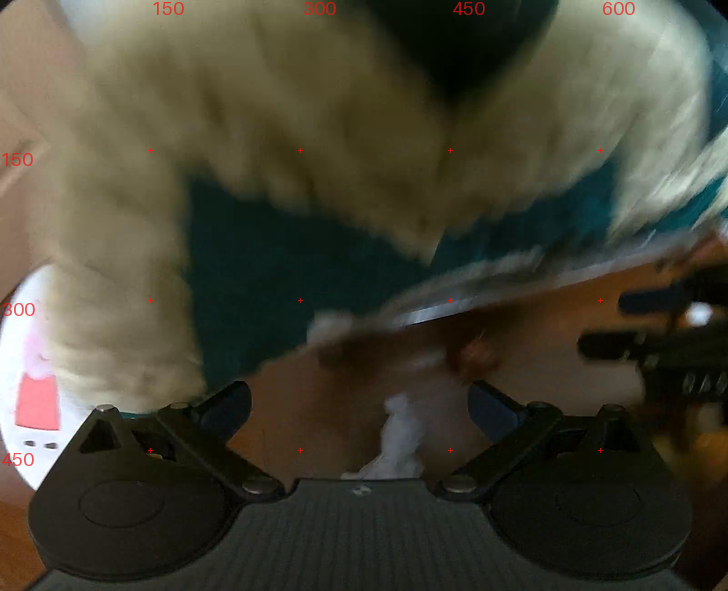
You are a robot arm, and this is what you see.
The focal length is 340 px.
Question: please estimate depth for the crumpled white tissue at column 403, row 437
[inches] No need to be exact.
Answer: Its depth is about 13 inches.

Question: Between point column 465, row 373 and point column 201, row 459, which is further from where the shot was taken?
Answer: It's point column 465, row 373.

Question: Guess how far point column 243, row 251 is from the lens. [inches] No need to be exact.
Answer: Around 4 inches.

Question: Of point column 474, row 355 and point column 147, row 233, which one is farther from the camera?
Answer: It would be point column 474, row 355.

